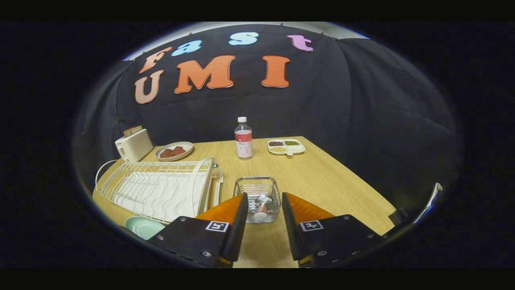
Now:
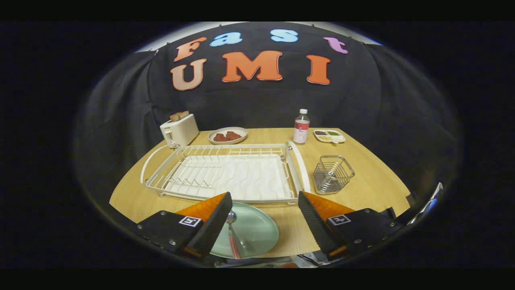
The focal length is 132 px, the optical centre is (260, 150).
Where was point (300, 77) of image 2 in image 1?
[255, 81]
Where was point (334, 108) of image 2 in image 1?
[294, 113]
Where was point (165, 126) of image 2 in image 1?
[118, 141]
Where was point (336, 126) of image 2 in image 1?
[299, 134]
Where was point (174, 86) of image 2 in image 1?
[135, 99]
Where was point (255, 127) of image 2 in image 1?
[206, 141]
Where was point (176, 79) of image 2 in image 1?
[138, 92]
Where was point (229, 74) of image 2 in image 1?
[181, 85]
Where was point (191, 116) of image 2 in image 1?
[143, 131]
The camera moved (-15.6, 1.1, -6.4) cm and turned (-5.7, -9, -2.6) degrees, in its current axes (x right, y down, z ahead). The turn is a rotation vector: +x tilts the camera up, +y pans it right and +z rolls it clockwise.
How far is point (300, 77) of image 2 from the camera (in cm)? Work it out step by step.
Match in image 1: (255, 81)
Lens distortion: too large to triangulate
Depth by eye: about 63.2 cm
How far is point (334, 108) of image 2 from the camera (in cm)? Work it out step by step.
Match in image 1: (294, 113)
Lens distortion: too large to triangulate
Depth by eye: about 71.5 cm
